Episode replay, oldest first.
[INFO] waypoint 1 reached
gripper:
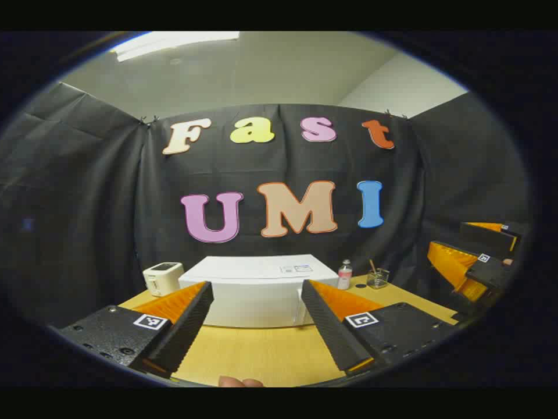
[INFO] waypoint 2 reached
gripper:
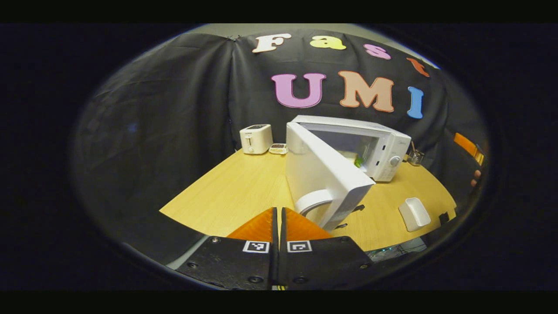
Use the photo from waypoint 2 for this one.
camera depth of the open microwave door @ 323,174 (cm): 16.8
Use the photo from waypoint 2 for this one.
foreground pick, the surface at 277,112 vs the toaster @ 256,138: toaster @ 256,138
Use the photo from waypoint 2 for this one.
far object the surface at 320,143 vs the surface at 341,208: surface at 320,143
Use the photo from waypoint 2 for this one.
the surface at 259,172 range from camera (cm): 54.8
